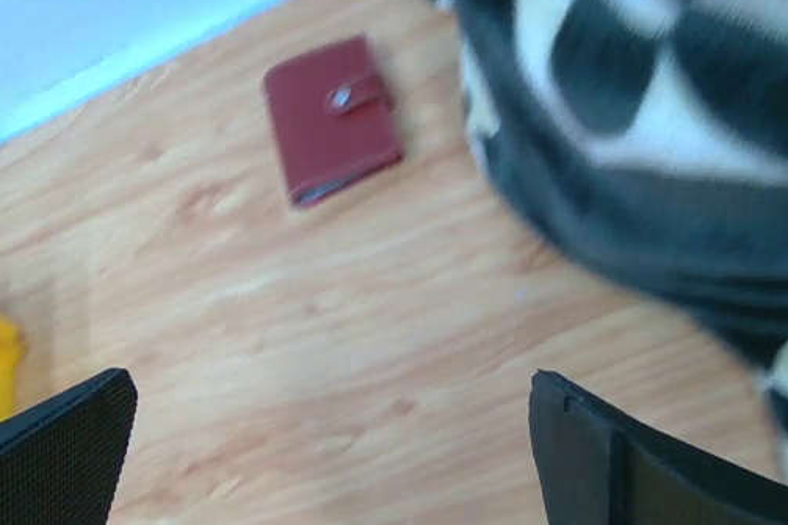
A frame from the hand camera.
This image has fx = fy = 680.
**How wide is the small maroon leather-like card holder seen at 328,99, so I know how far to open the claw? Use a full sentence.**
The real-world width of the small maroon leather-like card holder seen at 328,99 is close to 0.076 m.

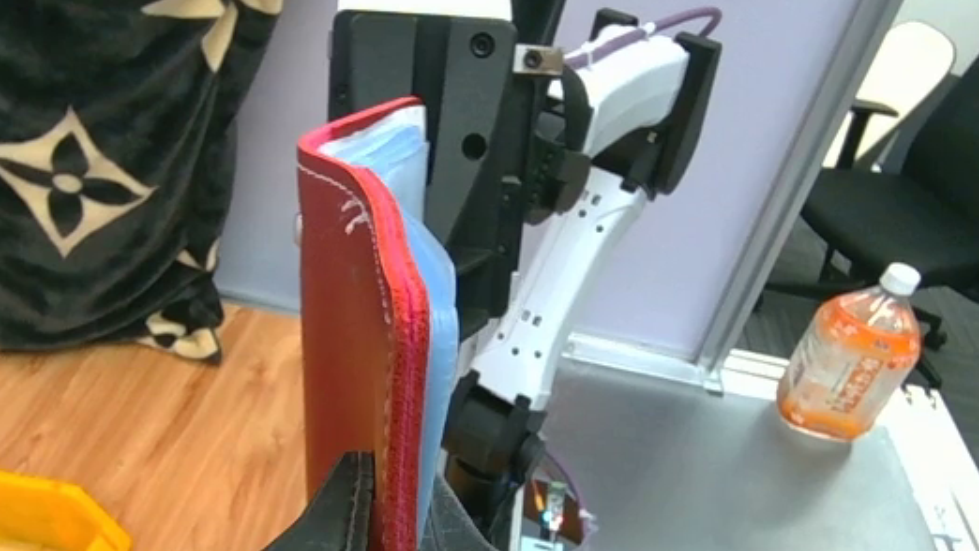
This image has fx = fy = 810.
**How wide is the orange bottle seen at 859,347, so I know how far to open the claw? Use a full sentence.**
The real-world width of the orange bottle seen at 859,347 is close to 0.107 m.

